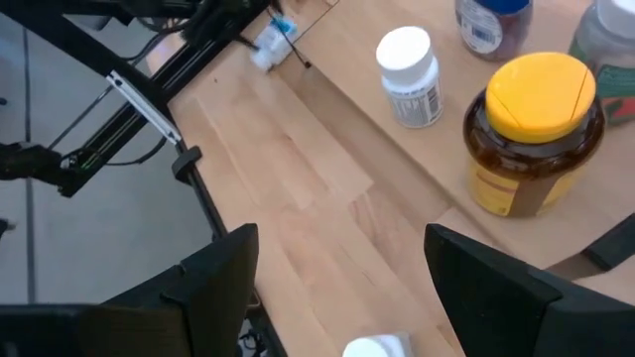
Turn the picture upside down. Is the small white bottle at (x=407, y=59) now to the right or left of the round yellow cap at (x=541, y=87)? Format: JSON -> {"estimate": "right"}
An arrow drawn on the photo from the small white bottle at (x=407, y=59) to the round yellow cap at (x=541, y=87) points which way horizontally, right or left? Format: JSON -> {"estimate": "right"}
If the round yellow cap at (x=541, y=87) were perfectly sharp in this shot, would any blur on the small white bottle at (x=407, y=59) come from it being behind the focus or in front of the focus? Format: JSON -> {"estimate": "behind the focus"}
